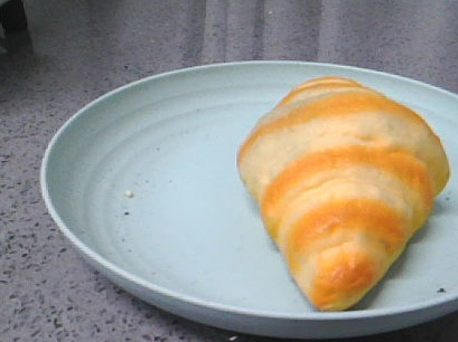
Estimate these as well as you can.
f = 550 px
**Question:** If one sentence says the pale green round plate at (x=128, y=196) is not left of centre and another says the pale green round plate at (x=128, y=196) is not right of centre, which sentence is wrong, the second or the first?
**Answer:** the first

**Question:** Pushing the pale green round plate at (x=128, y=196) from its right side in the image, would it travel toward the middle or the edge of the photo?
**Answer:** the edge

